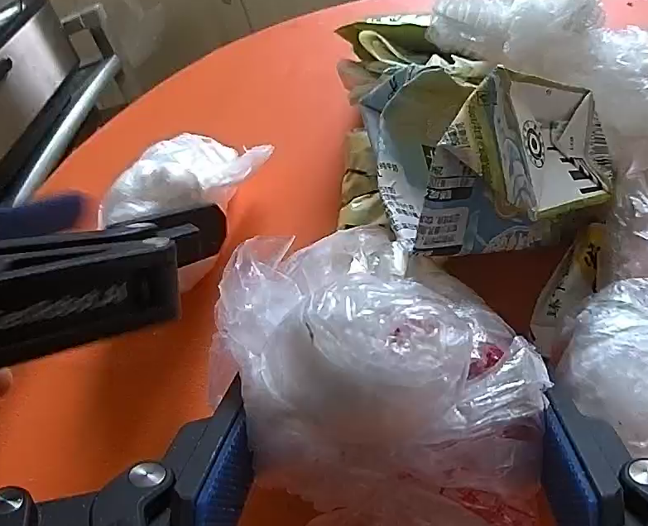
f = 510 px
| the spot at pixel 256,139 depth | 10.3 in |
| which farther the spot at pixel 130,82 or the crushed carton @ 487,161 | The spot at pixel 130,82 |
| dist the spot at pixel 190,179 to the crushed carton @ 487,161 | 4.2 in |
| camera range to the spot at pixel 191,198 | 7.1 in |
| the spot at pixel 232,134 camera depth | 10.6 in |
